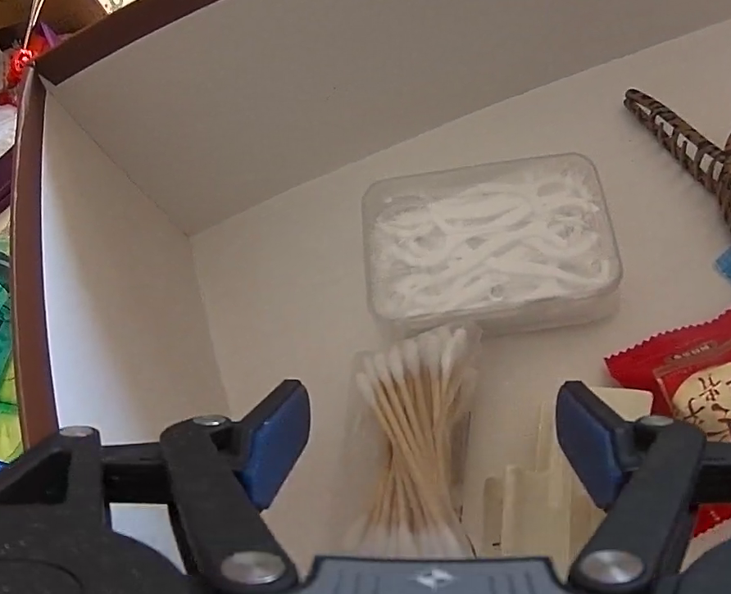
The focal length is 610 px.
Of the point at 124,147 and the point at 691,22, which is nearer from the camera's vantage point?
the point at 124,147

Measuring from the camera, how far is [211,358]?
0.23 metres

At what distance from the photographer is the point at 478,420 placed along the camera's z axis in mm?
206

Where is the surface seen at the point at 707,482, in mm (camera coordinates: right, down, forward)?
(53, 31, 83)

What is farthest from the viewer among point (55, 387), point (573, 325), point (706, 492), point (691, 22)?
point (691, 22)

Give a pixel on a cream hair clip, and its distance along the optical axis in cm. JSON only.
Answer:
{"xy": [527, 501], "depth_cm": 16.3}

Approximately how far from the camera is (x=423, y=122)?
0.25m

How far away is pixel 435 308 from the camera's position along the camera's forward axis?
7.89 inches

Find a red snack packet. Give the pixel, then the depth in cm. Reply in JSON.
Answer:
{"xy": [699, 377], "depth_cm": 16.7}

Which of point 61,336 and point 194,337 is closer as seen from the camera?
point 61,336

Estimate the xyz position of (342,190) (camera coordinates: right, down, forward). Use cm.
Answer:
(-1.0, -4.4, 25.1)

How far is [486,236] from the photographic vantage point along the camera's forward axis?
20.5cm

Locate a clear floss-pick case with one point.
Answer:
[492, 244]

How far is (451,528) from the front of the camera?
166 millimetres

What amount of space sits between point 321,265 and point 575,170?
0.10 m

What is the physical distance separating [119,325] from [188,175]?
7.8 cm

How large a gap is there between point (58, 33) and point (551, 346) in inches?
36.60

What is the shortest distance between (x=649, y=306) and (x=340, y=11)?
0.490ft

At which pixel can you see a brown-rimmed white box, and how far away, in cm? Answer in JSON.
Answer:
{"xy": [118, 182], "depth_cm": 20.3}

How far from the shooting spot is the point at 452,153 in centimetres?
24.6

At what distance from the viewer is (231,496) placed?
8.0cm
